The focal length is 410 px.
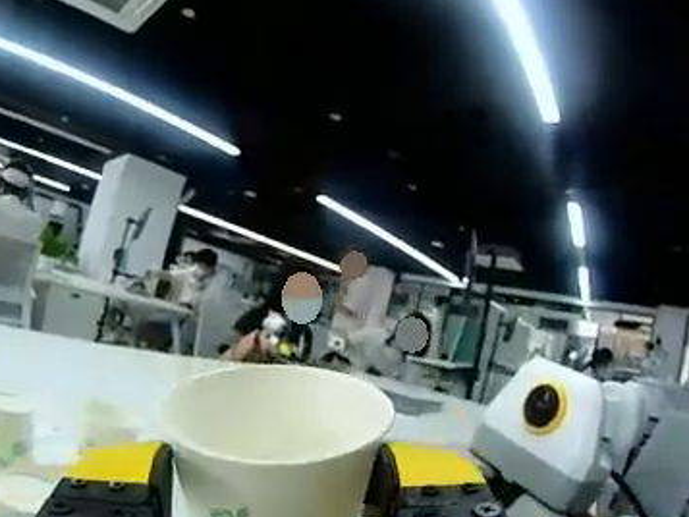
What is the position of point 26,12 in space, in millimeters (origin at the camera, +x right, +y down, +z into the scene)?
(-2459, -2039, 2085)

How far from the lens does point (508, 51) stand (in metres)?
2.16

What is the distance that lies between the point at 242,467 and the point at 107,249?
15.825 feet

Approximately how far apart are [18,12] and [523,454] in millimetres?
3892

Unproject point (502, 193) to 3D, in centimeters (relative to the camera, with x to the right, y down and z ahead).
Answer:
(162.6, -64.7, 392.0)

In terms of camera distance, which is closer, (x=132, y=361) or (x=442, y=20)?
(x=132, y=361)

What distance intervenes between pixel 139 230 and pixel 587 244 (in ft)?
17.51

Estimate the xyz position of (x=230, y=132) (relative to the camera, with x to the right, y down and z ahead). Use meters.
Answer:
(-1.118, -1.278, 3.860)

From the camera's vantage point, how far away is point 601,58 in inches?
73.39

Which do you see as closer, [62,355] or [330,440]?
[330,440]

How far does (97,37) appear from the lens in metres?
2.50

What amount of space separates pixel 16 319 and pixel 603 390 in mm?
2412

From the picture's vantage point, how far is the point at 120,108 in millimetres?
3739

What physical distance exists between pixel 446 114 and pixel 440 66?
1.802 feet

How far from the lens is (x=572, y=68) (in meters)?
2.05

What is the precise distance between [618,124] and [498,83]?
96.4 cm

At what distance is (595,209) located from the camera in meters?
3.62

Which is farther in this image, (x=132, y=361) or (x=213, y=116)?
(x=213, y=116)

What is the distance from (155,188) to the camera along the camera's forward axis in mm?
4601

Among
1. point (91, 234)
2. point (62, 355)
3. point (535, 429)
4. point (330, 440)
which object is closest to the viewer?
point (330, 440)

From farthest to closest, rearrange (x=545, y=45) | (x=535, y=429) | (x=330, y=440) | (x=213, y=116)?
(x=213, y=116) > (x=545, y=45) > (x=535, y=429) > (x=330, y=440)

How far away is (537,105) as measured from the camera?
237.3cm

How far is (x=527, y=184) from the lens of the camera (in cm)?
361.4
